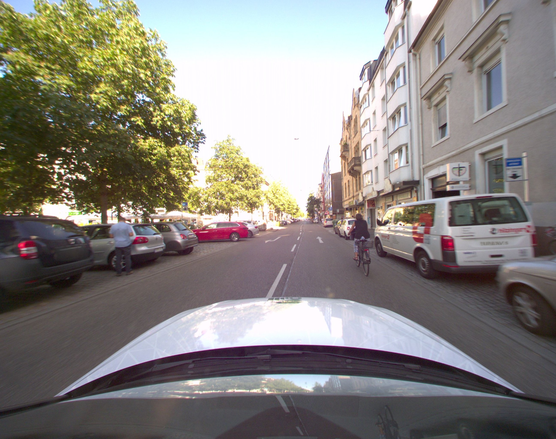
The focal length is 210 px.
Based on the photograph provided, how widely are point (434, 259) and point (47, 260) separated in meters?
7.80

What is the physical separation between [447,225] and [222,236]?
42.8 feet

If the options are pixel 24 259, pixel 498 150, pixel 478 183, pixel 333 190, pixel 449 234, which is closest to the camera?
pixel 24 259

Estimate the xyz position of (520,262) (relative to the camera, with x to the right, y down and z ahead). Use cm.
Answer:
(322, 58, 281)

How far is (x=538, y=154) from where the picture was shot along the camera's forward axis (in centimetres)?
640

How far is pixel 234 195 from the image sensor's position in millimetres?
23668

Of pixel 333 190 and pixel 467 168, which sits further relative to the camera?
pixel 333 190

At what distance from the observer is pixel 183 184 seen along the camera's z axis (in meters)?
12.8

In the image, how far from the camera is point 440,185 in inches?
453

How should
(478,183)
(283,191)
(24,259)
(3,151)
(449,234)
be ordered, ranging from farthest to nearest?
1. (283,191)
2. (478,183)
3. (3,151)
4. (449,234)
5. (24,259)

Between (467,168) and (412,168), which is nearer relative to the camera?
(467,168)

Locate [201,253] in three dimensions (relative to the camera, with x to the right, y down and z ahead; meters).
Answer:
(-3.80, 1.63, 9.85)

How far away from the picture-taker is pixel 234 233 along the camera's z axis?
15096 mm

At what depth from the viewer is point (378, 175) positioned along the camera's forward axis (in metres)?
21.0

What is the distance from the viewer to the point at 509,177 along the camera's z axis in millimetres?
6590

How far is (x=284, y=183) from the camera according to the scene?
62232 millimetres

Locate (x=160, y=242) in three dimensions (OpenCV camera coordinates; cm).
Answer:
(-436, 87, 749)

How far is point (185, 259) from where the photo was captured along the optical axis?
8.28 m

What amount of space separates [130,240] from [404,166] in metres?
15.8

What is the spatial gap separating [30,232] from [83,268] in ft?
3.64

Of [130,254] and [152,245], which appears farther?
[152,245]

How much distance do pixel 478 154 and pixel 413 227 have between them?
6.29m

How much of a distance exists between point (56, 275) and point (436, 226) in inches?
308
